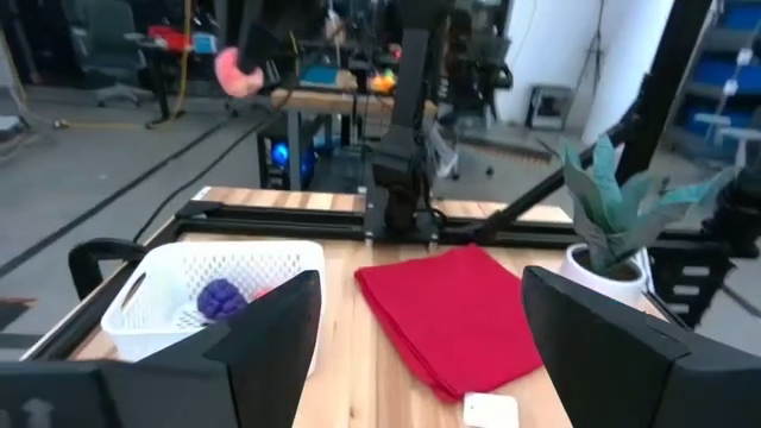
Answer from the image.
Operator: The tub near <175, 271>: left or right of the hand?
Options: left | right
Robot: left
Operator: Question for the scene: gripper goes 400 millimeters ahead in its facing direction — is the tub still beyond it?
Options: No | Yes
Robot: No
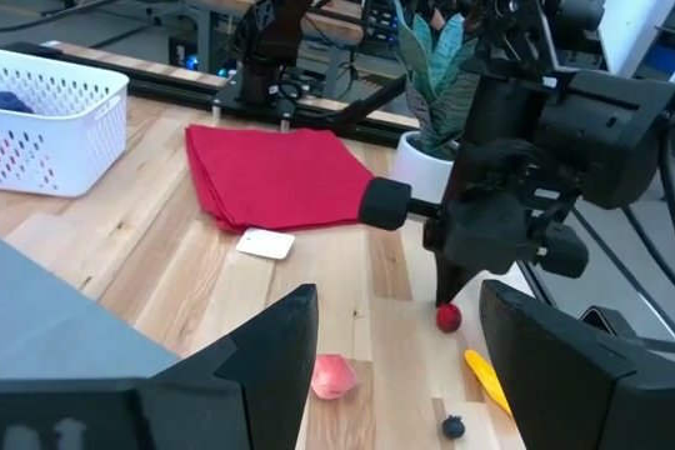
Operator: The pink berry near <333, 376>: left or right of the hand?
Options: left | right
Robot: left
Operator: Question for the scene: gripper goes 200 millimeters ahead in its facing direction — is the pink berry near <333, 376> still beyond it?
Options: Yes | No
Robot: No
